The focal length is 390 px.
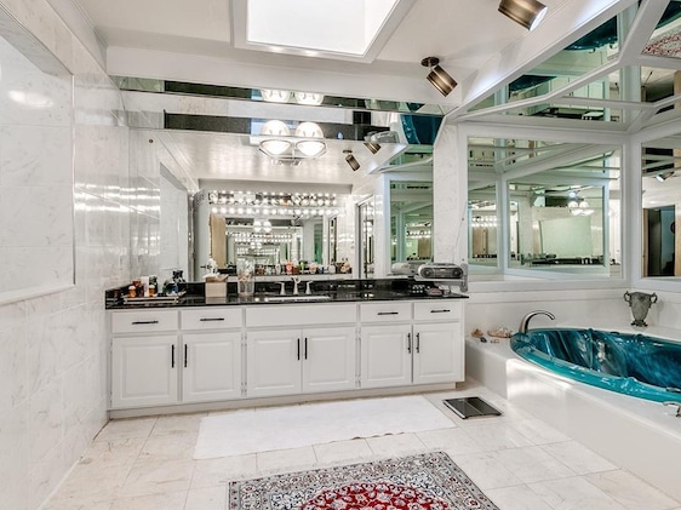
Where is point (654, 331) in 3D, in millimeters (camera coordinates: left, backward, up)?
(-2845, -3447, -691)

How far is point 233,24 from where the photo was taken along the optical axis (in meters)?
2.41

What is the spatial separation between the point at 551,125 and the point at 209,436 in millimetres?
4051

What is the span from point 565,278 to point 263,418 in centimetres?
331

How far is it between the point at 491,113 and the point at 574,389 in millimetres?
2338

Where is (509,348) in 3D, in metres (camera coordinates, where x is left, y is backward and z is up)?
(-1.46, -3.31, -0.80)

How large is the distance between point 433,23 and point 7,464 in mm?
3129

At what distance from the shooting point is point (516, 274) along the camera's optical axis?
4.08 meters

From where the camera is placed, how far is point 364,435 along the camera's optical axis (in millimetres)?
2504

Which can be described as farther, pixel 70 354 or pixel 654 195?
pixel 654 195

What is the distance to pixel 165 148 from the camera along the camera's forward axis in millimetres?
3330

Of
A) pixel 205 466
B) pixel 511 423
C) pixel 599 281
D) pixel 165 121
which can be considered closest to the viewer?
pixel 205 466

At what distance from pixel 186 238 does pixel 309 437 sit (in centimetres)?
201

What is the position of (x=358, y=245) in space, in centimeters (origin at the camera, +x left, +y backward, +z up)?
(-17, -374, 9)

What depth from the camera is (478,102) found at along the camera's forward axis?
10.5 feet

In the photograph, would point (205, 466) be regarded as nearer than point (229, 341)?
Yes

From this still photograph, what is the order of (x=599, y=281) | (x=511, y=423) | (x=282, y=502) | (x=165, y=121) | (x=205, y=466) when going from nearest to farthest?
(x=282, y=502), (x=205, y=466), (x=511, y=423), (x=165, y=121), (x=599, y=281)

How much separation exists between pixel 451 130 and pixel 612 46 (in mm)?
1444

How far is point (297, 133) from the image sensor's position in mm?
3343

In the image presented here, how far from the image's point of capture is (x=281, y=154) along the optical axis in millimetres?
3408

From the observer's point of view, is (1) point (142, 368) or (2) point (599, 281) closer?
(1) point (142, 368)

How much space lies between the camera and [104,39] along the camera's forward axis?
106 inches

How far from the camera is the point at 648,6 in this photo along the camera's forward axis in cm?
199
